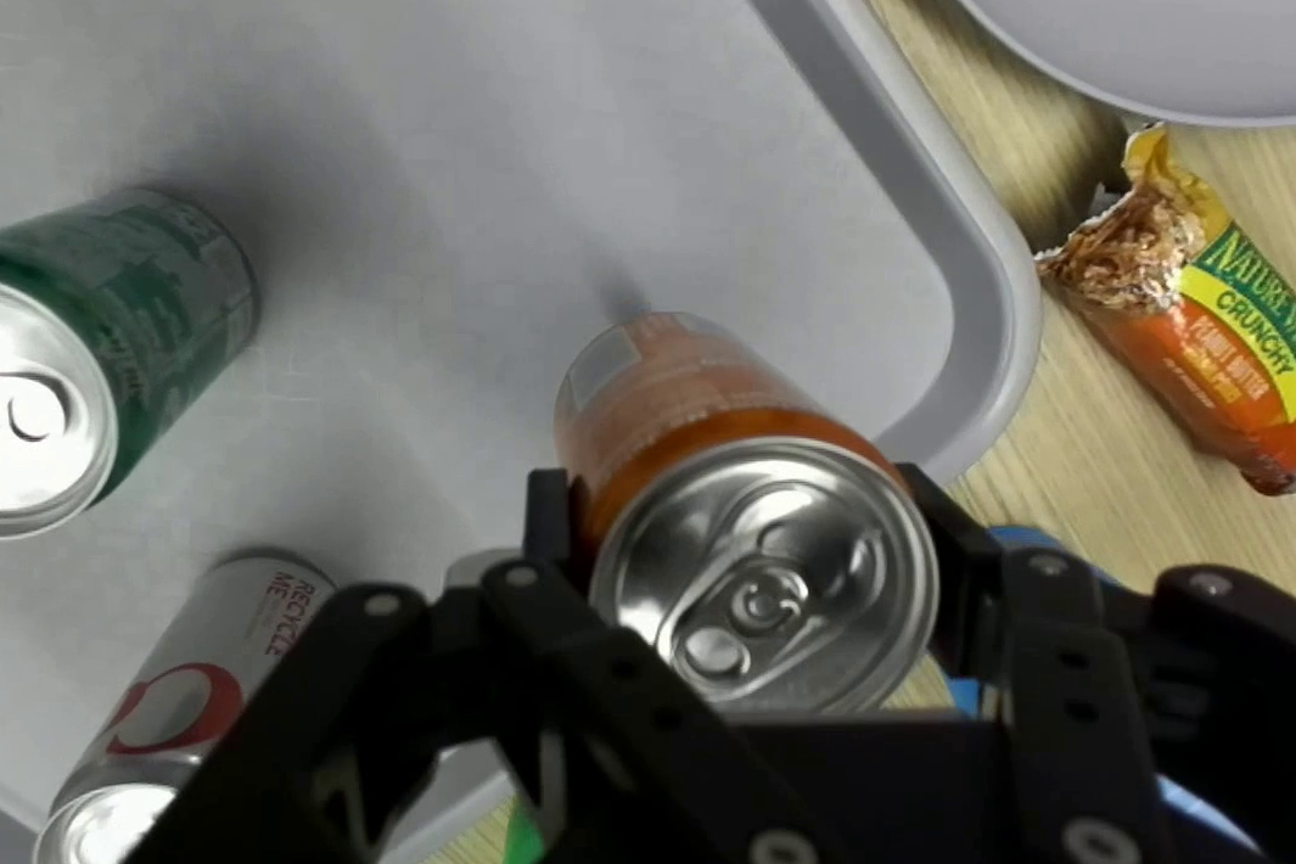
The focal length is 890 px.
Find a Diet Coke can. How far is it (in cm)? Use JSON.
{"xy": [201, 700], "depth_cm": 22.5}
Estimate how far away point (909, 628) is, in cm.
14.0
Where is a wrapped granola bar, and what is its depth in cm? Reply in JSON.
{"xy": [1224, 320], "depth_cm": 25.4}
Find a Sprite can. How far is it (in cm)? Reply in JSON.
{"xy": [175, 297], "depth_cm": 20.1}
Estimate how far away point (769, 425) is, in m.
0.14
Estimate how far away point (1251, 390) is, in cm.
26.2
